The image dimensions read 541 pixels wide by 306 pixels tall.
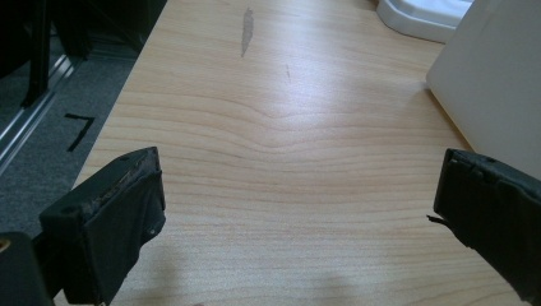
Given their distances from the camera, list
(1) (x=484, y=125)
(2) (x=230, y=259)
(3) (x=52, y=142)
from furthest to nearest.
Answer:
(3) (x=52, y=142)
(1) (x=484, y=125)
(2) (x=230, y=259)

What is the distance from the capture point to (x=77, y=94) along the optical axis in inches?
40.46

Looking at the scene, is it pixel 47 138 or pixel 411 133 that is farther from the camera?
pixel 47 138

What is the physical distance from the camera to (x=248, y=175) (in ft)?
0.49

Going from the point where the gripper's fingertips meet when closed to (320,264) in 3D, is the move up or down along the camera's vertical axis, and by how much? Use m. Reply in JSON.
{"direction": "down", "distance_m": 0.043}

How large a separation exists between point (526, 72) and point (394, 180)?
10.0 centimetres

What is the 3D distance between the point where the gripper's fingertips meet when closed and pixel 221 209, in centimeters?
4.3

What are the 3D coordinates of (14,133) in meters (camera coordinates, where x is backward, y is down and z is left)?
(-0.873, -0.064, 0.813)

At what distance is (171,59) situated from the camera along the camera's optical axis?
20.3cm

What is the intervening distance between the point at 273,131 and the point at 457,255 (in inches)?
4.71

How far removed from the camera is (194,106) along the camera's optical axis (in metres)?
0.17

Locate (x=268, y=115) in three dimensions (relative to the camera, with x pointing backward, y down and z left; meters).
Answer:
(-0.183, -0.025, 0.001)

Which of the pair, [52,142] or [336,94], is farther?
[52,142]

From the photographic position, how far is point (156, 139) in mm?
153

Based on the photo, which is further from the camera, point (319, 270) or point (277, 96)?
point (277, 96)

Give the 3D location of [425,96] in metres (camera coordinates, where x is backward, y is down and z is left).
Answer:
(-0.239, -0.049, -0.134)

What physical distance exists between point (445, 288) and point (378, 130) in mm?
104

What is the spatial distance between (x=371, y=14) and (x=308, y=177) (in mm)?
282

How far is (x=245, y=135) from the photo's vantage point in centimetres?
16.7

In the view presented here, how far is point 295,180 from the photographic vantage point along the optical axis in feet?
0.50

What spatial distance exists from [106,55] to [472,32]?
137.8 cm

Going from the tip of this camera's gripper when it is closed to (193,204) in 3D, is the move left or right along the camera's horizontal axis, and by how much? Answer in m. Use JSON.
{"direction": "left", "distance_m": 0.046}

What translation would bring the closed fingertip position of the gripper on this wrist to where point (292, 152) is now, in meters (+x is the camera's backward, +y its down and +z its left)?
(-0.052, -0.008, -0.004)

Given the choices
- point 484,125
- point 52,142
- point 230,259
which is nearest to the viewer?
point 230,259

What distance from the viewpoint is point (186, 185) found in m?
0.14

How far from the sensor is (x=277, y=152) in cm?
16.3

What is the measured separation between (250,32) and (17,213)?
0.84 metres
